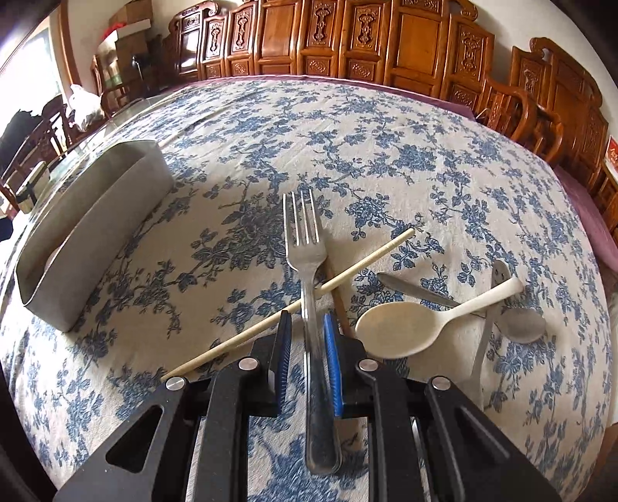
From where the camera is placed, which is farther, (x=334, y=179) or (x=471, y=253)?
(x=334, y=179)

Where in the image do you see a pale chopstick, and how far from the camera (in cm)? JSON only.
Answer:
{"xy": [348, 274], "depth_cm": 14.5}

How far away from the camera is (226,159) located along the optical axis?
23.9cm

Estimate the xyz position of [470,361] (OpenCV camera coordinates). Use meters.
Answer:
(0.103, 0.064, 0.114)

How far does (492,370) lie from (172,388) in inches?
6.87

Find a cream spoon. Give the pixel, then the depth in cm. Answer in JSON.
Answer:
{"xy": [406, 328], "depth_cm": 11.9}

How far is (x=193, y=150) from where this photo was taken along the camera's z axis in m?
0.26

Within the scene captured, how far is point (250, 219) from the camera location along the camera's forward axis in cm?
18.4

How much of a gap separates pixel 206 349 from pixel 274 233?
0.310 ft

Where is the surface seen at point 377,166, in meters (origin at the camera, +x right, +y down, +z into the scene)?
(0.071, -0.097, 0.223)

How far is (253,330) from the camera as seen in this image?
0.13 meters

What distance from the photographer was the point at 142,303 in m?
0.14

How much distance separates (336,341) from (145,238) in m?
0.19

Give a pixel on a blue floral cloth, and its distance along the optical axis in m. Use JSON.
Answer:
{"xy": [386, 155], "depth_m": 0.239}

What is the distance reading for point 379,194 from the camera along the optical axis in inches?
7.75

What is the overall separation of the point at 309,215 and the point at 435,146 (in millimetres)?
222

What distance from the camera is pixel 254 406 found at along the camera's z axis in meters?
0.06

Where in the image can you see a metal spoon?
(522, 324)

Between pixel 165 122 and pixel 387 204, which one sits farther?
pixel 165 122

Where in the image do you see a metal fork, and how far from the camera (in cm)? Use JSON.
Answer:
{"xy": [305, 247], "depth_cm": 16.0}

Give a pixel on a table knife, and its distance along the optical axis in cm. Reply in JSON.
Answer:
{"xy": [417, 292], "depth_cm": 14.4}

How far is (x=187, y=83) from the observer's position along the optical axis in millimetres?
1126

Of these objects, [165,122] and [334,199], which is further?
[165,122]
